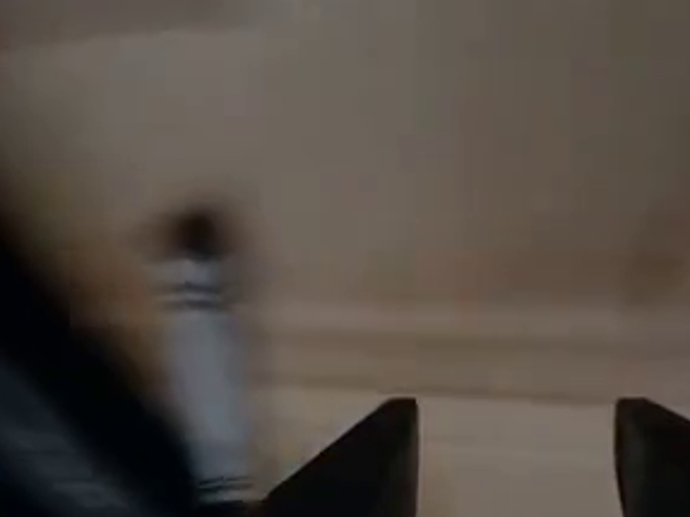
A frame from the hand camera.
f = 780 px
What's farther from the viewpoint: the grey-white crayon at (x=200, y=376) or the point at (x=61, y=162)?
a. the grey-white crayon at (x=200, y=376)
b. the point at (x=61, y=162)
a
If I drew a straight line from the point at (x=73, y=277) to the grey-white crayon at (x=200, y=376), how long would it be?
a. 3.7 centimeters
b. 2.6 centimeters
b
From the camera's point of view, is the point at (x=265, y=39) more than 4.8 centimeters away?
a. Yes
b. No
a
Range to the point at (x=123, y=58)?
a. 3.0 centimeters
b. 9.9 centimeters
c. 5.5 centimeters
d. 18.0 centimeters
b
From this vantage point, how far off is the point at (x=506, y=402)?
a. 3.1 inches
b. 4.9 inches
b
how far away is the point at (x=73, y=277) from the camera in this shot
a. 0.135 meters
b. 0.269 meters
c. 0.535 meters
a
